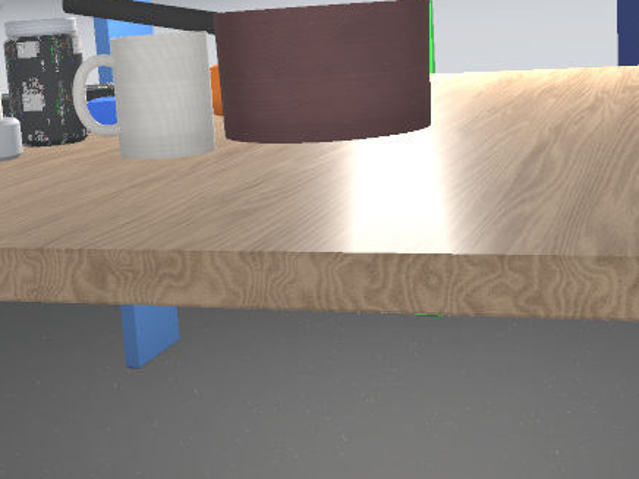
[INFO] distance camera to the mug located at (156, 95) (m): 0.93
[INFO] farther item, the jar located at (44, 79) vs the spot at pixel (13, 352): spot at pixel (13, 352)
[INFO] the spot at pixel (400, 384) range from camera (m): 2.41
[INFO] sensor-to-pot located at (305, 65) distance (m): 0.97
[INFO] sensor-to-spot at pixel (277, 317) distance (m): 2.97
[INFO] depth at the spot at pixel (443, 85) (m): 1.48
[INFO] distance to the spot at pixel (601, 425) minus distance to the spot at pixel (311, 84) (m): 1.16
